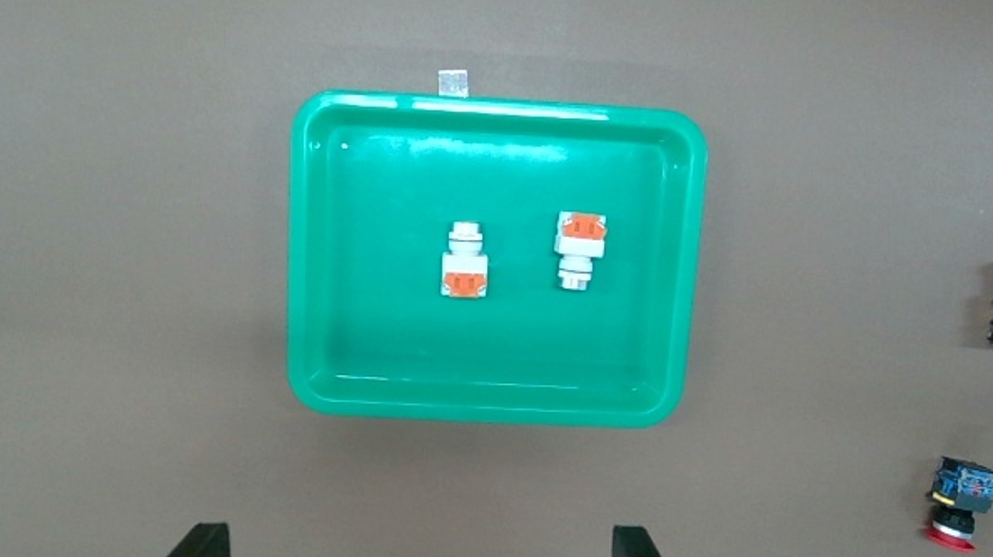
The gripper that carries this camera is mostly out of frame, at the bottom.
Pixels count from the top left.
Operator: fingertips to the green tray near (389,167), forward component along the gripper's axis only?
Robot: 38.8 cm
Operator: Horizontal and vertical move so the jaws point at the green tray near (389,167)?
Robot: left 5.2 cm and up 13.6 cm
